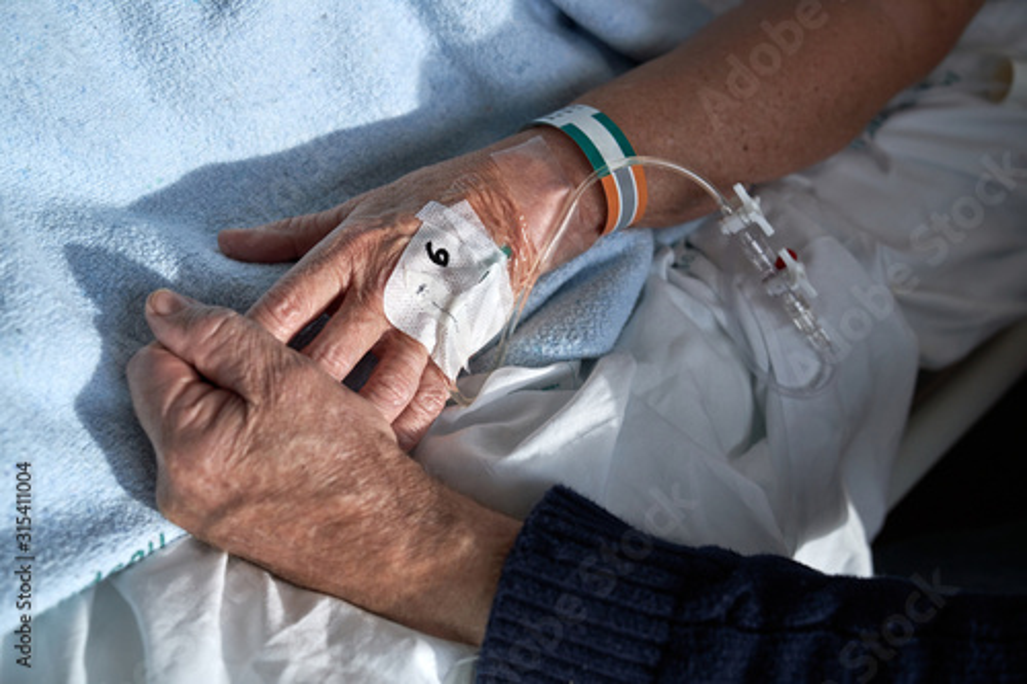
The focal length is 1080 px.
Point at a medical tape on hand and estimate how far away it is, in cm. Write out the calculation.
Pixel: (450, 286)
Endpoints: (450, 378), (452, 206)
Size in the image = sqrt((452 - 450)**2 + (378 - 206)**2) = 172 px
True size ~ 7.5 cm
Distance = focal length * true size / size in the image = 1080 * 7.5 / 172 = 47.1 cm
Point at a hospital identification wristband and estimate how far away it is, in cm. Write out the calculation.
Pixel: (604, 159)
Endpoints: (572, 105), (639, 218)
Size in the image = sqrt((639 - 572)**2 + (218 - 105)**2) = 131 px
True size ~ 6.4 cm
Distance = focal length * true size / size in the image = 1080 * 6.4 / 131 = 52.8 cm
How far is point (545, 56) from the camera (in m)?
0.577
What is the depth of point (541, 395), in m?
0.481
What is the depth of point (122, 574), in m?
0.418
